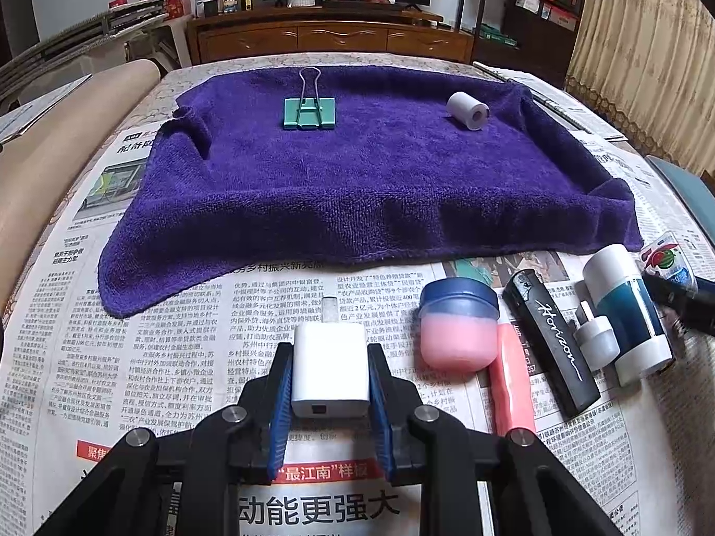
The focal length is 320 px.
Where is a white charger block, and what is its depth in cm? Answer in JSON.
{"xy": [331, 372], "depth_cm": 10.0}
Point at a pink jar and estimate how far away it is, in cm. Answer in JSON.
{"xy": [459, 327], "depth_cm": 11.6}
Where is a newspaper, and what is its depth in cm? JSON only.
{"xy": [125, 379], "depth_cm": 11.9}
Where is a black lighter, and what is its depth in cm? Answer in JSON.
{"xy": [553, 343], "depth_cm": 12.1}
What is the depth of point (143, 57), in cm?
139.5
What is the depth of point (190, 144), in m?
0.185
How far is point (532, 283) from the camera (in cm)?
14.1
